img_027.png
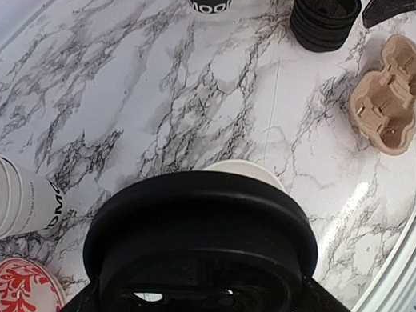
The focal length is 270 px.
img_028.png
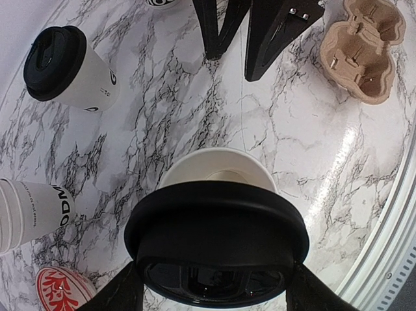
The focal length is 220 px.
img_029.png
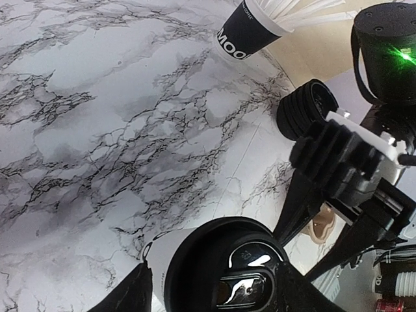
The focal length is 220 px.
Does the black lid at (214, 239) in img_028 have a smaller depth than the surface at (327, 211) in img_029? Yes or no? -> Yes
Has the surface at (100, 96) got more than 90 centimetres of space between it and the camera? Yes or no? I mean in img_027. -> No
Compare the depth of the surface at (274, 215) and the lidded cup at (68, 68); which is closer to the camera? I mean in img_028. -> The surface at (274, 215)
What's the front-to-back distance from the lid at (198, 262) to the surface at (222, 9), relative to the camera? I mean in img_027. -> About 29.0 centimetres
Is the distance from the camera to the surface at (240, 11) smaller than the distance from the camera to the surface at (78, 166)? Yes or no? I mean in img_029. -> No
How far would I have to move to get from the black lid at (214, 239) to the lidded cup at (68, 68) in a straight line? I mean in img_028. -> About 20.5 centimetres
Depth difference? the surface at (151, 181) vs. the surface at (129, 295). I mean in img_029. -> About 15.0 centimetres
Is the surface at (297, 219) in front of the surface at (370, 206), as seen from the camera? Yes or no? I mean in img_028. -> Yes
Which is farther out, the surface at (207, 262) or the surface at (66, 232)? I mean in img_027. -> The surface at (66, 232)
